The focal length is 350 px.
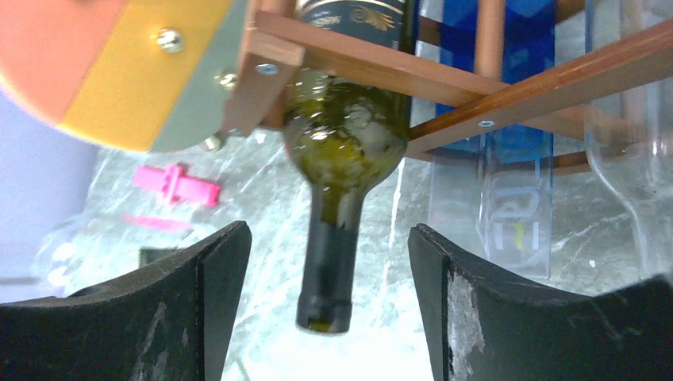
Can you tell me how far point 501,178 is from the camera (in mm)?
213

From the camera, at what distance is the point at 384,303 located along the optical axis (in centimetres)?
32.3

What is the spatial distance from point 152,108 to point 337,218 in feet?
0.84

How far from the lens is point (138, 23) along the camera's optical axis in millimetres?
288

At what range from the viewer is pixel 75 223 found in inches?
11.59

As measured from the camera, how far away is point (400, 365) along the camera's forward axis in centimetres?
30.7

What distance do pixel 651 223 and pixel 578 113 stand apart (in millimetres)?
60

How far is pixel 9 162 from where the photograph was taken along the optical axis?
1.568 feet

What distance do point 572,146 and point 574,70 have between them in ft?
0.42

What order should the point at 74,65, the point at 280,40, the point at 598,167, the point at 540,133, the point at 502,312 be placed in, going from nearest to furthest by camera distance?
the point at 502,312, the point at 280,40, the point at 598,167, the point at 540,133, the point at 74,65

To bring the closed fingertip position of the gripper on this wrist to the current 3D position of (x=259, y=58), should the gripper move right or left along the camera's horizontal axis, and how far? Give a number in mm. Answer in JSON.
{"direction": "left", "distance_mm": 25}

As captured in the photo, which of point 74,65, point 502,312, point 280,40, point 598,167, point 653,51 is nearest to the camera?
point 502,312

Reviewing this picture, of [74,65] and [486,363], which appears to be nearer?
[486,363]

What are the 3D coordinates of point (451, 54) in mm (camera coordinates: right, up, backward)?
(85, 105, -267)

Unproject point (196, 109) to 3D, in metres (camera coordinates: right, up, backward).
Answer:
(-0.159, 0.086, -0.373)

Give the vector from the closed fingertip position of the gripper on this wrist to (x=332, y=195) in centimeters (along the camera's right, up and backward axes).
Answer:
(0.0, 1.5, -3.8)

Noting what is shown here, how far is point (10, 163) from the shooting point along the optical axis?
0.48m

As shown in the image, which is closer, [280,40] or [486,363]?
[486,363]

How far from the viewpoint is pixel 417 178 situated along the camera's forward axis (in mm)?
332

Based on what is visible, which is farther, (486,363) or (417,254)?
(417,254)

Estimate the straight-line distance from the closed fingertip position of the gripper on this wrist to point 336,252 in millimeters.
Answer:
36

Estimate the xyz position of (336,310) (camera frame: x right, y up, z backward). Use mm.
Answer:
(-3, -63, -177)

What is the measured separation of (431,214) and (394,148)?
87mm

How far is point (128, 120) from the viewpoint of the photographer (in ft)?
1.06

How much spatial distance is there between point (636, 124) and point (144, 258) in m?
0.36

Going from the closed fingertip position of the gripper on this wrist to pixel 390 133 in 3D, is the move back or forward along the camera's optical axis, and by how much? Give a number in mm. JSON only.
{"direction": "forward", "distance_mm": 31}

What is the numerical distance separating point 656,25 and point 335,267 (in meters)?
0.15
